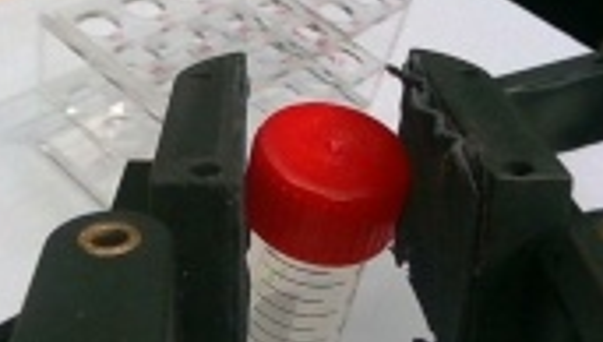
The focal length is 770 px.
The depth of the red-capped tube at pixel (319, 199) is 91 millimeters.
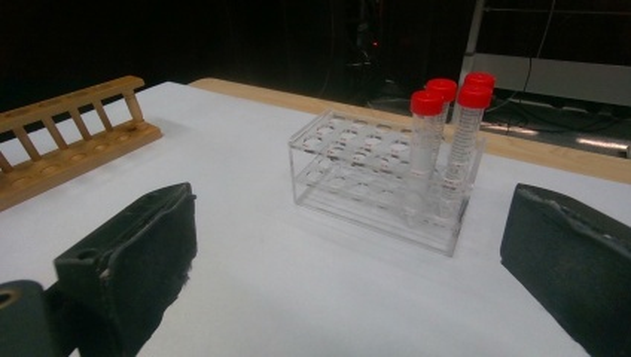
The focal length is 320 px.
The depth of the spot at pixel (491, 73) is 1525 millimeters.
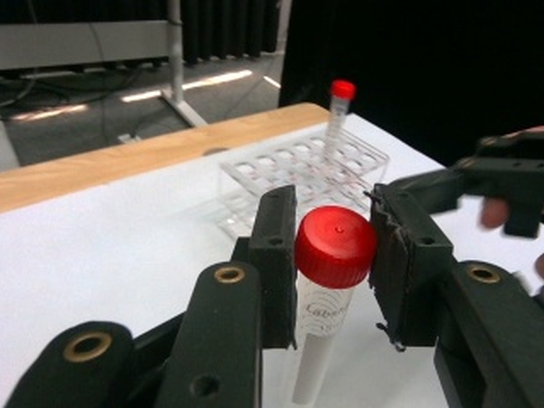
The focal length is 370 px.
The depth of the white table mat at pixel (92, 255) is 326 millimeters.
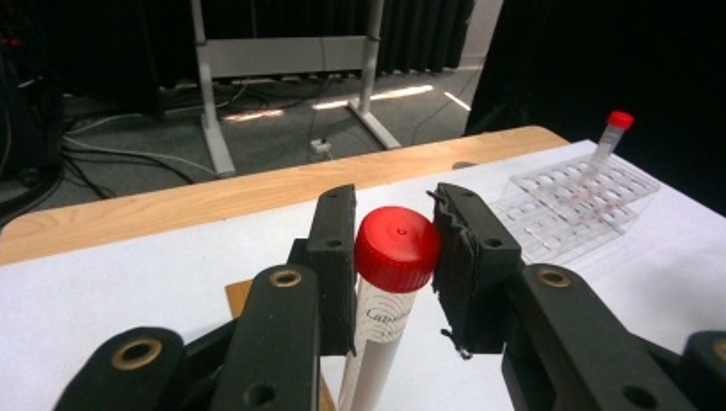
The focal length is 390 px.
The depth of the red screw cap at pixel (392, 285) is 86 millimeters.
